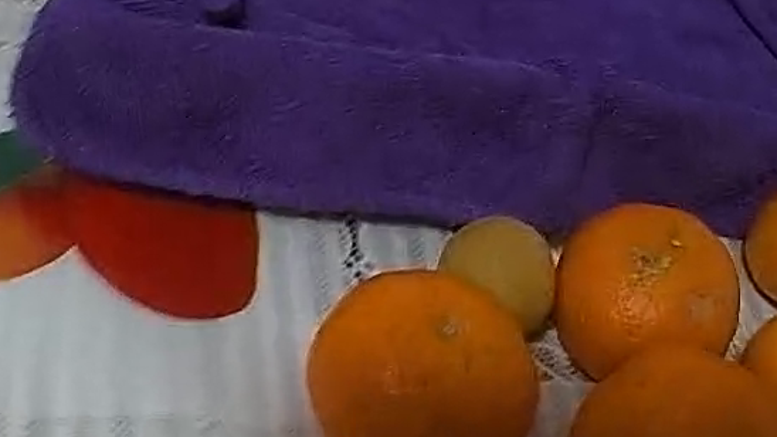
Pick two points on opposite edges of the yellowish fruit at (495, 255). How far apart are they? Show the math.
Real size ~ 2.4 cm
Opposite edges: (459, 228), (553, 299)
Size in the image = sqrt((553 - 459)**2 + (299 - 228)**2) = 118 px
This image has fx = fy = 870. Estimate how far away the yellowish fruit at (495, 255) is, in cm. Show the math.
Depth = focal length * real size / size in the image = 870 * 2.4 / 118 = 17.7 cm
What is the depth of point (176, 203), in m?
0.190
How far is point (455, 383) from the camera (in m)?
0.139
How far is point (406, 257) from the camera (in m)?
0.193
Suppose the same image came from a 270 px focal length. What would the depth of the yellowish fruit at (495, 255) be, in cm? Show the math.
Depth = focal length * real size / size in the image = 270 * 2.4 / 118 = 5.5 cm
